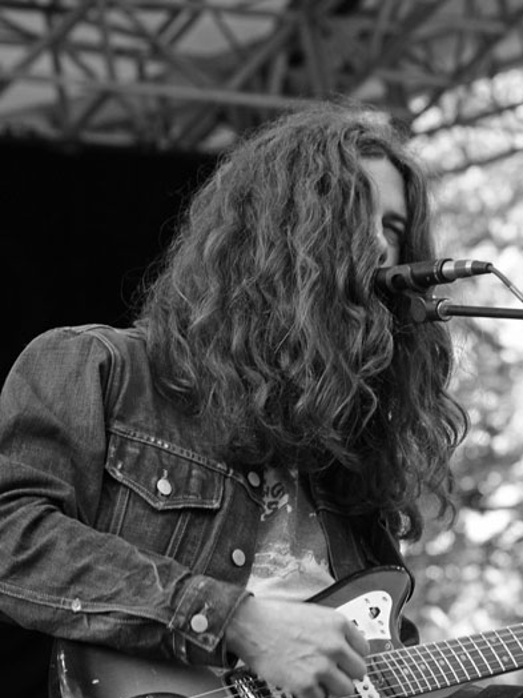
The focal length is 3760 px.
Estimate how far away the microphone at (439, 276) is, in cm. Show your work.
Edge pixels: (376, 282), (492, 267)
Physical span across the line of sight ≈ 13.6 cm
Span in the image = sqrt((492 - 376)^2 + (282 - 267)^2) = 117 px
Depth = focal length * physical span / span in the image = 3760 * 13.6 / 117 = 437.1 cm
